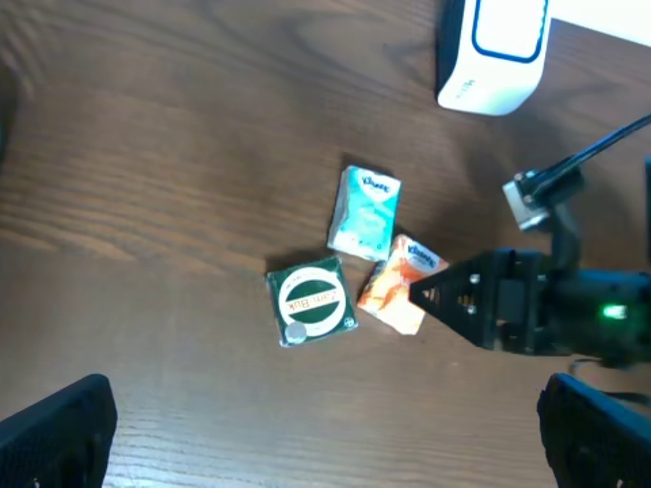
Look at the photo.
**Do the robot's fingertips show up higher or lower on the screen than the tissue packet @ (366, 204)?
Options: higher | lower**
lower

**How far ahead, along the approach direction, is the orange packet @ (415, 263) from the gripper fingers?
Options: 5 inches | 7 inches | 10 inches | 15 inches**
10 inches

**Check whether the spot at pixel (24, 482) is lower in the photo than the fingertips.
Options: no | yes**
yes

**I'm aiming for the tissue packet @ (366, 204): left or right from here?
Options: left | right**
right

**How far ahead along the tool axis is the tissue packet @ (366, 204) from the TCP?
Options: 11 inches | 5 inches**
11 inches

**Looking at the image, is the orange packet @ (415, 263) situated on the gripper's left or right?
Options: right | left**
right

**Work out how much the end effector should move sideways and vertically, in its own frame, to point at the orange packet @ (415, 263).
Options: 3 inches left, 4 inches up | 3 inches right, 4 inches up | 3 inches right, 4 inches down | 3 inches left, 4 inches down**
3 inches right, 4 inches down

